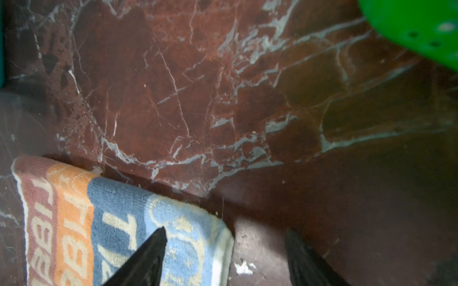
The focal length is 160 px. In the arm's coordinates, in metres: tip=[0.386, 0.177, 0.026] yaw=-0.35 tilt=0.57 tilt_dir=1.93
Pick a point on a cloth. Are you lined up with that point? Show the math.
Cloth: at (93, 217)
Spot straight below the gripper: (230, 221)
Error right in the picture ~ -0.131 m
Error up in the picture ~ -0.016 m (measured in the arm's xy plane; from this camera angle, the point appears above the landing spot)
Picture right, in the arm's axes = (cos(yaw), sin(yaw)) = (cos(-0.35), sin(-0.35)) = (0.939, -0.343)
Picture up, in the arm's axes = (-sin(yaw), cos(yaw)) = (0.343, 0.939)
Move = error right * picture right + error up * picture up = -0.131 * (0.939, -0.343) + (-0.016) * (0.343, 0.939) = (-0.128, 0.030) m
Goal = tip + move = (0.386, 0.177) + (-0.128, 0.030) = (0.258, 0.207) m
Length of the move = sqrt((-0.128)**2 + 0.030**2) = 0.131 m
Lined up (within 0.02 m)? 0.131 >= 0.02, so no
